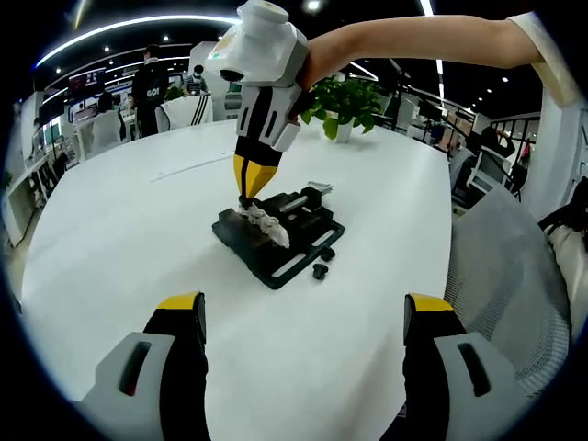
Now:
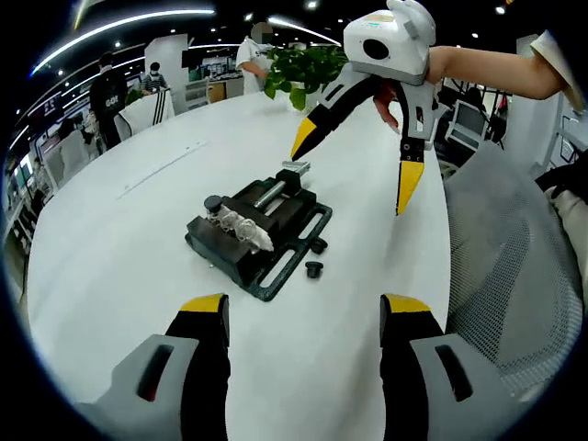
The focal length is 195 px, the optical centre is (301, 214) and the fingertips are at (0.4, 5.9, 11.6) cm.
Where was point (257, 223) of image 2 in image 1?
[280, 223]
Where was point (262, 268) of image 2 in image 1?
[276, 262]
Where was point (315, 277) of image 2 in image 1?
[320, 278]
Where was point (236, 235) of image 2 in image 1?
[261, 229]
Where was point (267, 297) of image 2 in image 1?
[275, 286]
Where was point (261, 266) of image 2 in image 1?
[275, 260]
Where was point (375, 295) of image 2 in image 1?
[374, 302]
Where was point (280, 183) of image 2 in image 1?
[304, 197]
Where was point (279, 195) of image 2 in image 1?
[301, 207]
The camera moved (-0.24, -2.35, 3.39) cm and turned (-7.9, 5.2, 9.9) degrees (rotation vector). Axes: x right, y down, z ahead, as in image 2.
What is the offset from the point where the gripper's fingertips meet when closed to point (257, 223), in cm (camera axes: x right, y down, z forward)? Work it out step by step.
Match in image 1: (280, 223)
Lens distortion: small
Without the rotation = (280, 223) rotated by (7.9, -5.2, -9.9) degrees = (261, 201)
Parallax in y = 201 - 223 = -22 px
Pixels from centre = 201 - 214 = -13 px
Depth = (focal length * move down - pixels from centre * move ahead) / parallax = (195 * (-2.35) - (-13) * 3.39) / (-22) = (-458.25 - (-44.07)) / (-22) = -414.18 / (-22) = 18.8 cm
Right of the camera = (x - centre x) * depth / focal length = (257 - 301) * 18.8 / 195 = -4.2 cm
Down from the camera = (y - centre y) * depth / focal length = (223 - 214) * 18.8 / 195 = 0.9 cm
Offset = (right, down, depth) - fingertips = (-4.2, 0.9, 18.8) - (0.4, 5.9, 11.6) = (-4.6, -5.0, 7.2) cm
Between the fingers? no
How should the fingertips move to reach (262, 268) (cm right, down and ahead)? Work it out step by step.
Match in image 1: (276, 262)
Lens distortion: small
Without the rotation = (276, 262) rotated by (7.9, -5.2, -9.9) degrees = (265, 240)
Parallax in y = 240 - 268 = -28 px
Pixels from centre = 240 - 214 = 26 px
Depth = (focal length * move down - pixels from centre * move ahead) / parallax = (195 * (-2.35) - 26 * 3.39) / (-28) = (-458.25 - 88.14) / (-28) = -546.39 / (-28) = 19.5 cm
Right of the camera ~ -4.1 cm
Down from the camera ~ 5.7 cm
Offset = (right, down, depth) - fingertips = (-4.1, 5.7, 19.5) - (0.4, 5.9, 11.6) = (-4.5, -0.2, 7.9) cm
Between the fingers? no
